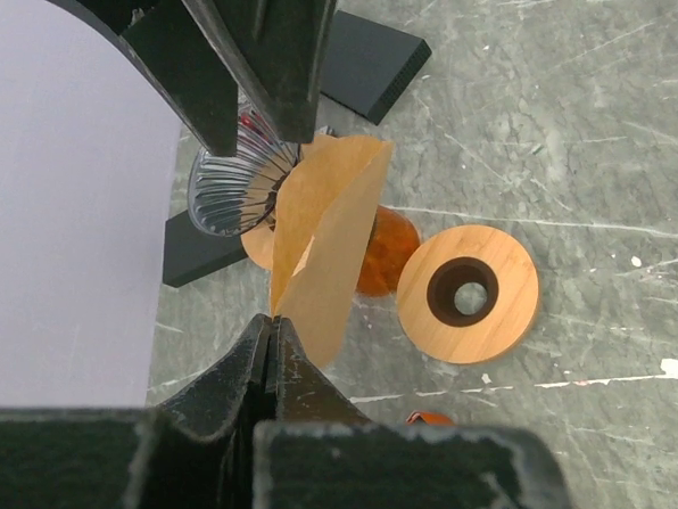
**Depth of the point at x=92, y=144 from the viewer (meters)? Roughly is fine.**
0.67 m

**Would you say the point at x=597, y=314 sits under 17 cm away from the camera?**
No

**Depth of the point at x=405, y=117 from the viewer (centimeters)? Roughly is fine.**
55 cm

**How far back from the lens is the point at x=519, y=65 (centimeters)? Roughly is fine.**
50 cm

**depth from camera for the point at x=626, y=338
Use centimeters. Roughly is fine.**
37 cm

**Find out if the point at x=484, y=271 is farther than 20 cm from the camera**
Yes

